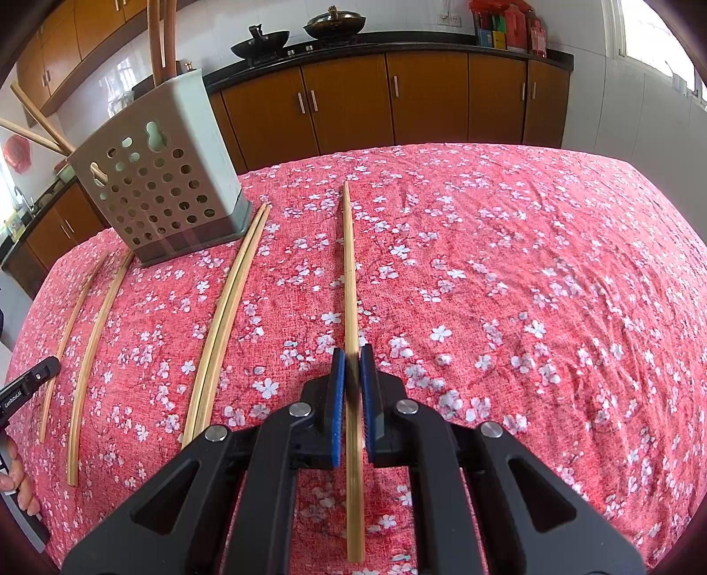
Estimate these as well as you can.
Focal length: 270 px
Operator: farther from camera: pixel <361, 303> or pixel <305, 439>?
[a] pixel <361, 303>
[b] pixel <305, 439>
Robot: [a]
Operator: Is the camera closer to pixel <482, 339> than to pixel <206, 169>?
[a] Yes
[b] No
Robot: [a]
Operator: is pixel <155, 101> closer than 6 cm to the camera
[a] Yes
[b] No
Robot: [b]
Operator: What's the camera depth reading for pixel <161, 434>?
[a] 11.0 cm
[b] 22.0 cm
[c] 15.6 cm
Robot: [a]
